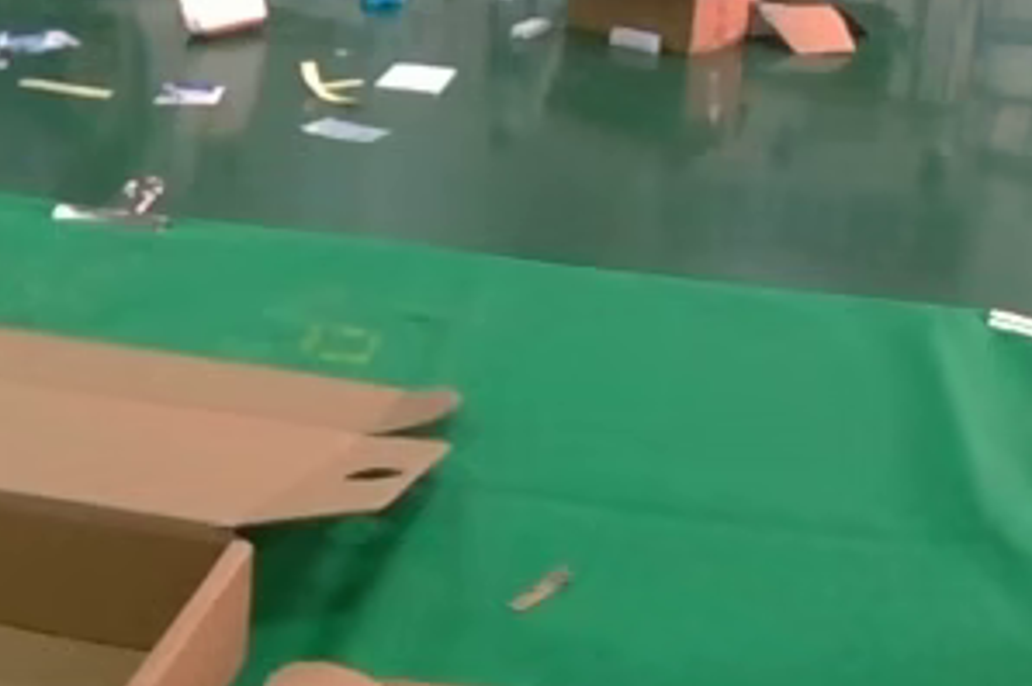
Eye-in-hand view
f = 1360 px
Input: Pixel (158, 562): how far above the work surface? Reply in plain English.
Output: Its height is 0.032 metres.
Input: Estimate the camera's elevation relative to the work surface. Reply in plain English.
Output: The camera is at 0.319 metres.
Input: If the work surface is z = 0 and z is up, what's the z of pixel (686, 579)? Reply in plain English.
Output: Its height is 0.000 metres.
